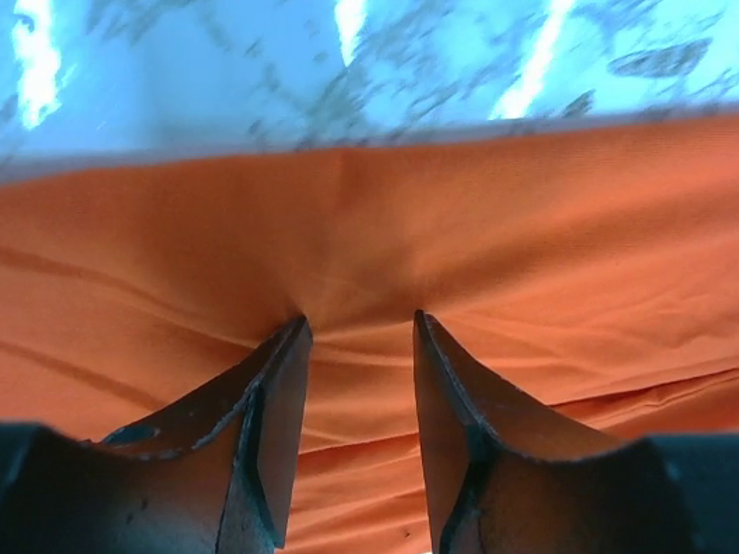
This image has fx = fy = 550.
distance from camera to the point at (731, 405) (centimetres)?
Roughly 22.7 cm.

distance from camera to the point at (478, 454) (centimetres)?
Roughly 7.0 cm.

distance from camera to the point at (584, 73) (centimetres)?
Roughly 12.4 cm.

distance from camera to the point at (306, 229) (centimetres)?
Roughly 13.1 cm.

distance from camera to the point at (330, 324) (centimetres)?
Roughly 15.1 cm.

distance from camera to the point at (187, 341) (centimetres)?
Roughly 14.3 cm.

